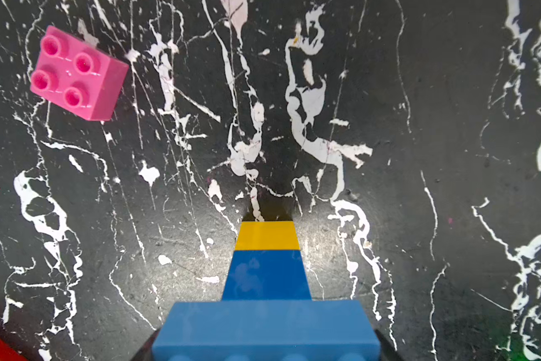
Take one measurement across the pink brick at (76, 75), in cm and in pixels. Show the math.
Actual span ≈ 3.1 cm
Edge pixels: (61, 107), (92, 46)
Span in the image = sqrt((92 - 61)^2 + (107 - 46)^2) = 68 px
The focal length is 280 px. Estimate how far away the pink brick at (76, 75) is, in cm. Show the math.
Distance from the camera = focal length * actual span / span in the image = 280 * 3.1 / 68 = 12.8 cm
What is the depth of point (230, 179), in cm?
16.2
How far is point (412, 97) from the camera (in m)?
0.154
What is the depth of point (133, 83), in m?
0.151
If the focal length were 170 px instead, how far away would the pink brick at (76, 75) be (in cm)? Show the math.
Distance from the camera = focal length * actual span / span in the image = 170 * 3.1 / 68 = 7.8 cm
